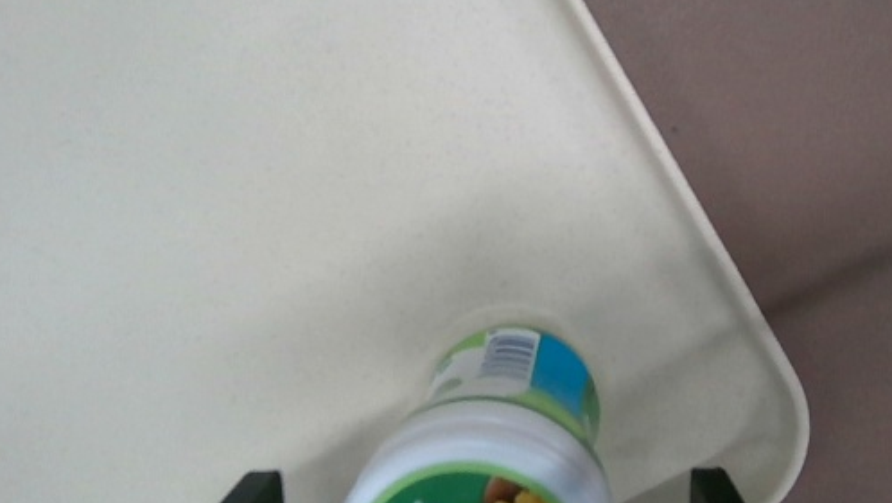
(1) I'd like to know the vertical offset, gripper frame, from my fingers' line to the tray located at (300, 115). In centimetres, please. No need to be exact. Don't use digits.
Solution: Up eight centimetres.
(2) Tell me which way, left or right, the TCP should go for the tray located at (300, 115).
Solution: Left.
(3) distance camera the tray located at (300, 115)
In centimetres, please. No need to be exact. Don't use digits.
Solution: Twenty centimetres.
